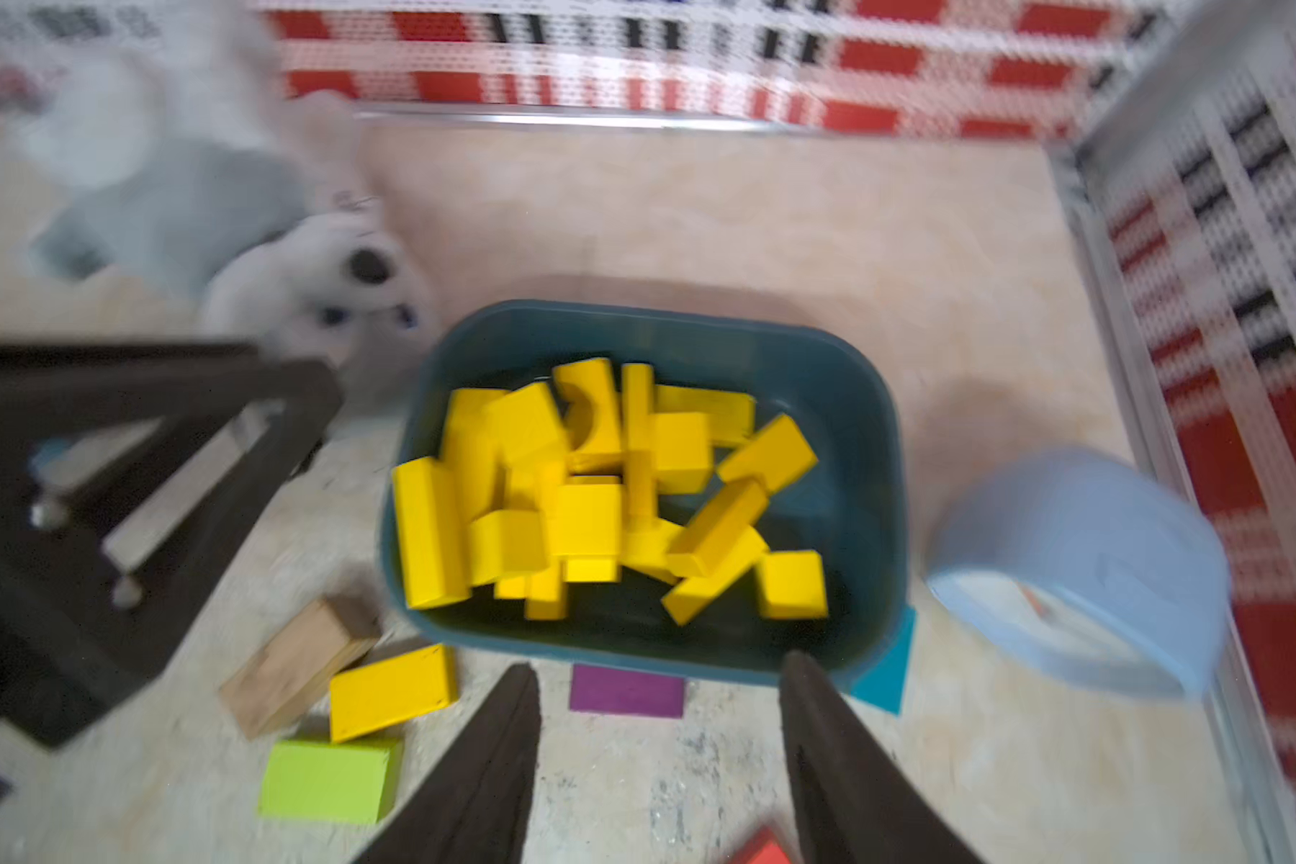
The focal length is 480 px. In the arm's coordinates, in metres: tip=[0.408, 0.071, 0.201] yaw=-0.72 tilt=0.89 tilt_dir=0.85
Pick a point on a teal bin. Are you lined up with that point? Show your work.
Teal bin: pixel (810, 379)
Where the gripper would land if lowered vertically: (656, 678)
Offset right in the image ≈ 0.088 m
Offset up in the image ≈ 0.145 m
Image right, in the arm's axes = (cos(yaw), sin(yaw)) = (cos(-0.72), sin(-0.72)) = (0.752, -0.659)
Image up, in the arm's axes = (-sin(yaw), cos(yaw)) = (0.659, 0.752)
Move = offset right * image right + offset up * image up = 0.088 * (0.752, -0.659) + 0.145 * (0.659, 0.752) = (0.162, 0.051) m
Target = tip + move = (0.408, 0.071) + (0.162, 0.051) = (0.570, 0.122) m
Distance to move = sqrt(0.162^2 + 0.051^2) = 0.170 m
Lined up (within 0.02 m)? 0.170 >= 0.02, so no
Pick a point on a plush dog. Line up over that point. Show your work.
Plush dog: pixel (210, 175)
Where the gripper would land if lowered vertically: (656, 678)
Offset right in the image ≈ -0.230 m
Offset up in the image ≈ 0.215 m
Image right, in the arm's axes = (cos(yaw), sin(yaw)) = (cos(-0.72), sin(-0.72)) = (0.752, -0.659)
Image up, in the arm's axes = (-sin(yaw), cos(yaw)) = (0.659, 0.752)
Move = offset right * image right + offset up * image up = -0.230 * (0.752, -0.659) + 0.215 * (0.659, 0.752) = (-0.031, 0.313) m
Target = tip + move = (0.408, 0.071) + (-0.031, 0.313) = (0.377, 0.384) m
Distance to move = sqrt((-0.031)^2 + 0.313^2) = 0.315 m
Already lined up (within 0.02 m)? 0.315 >= 0.02, so no
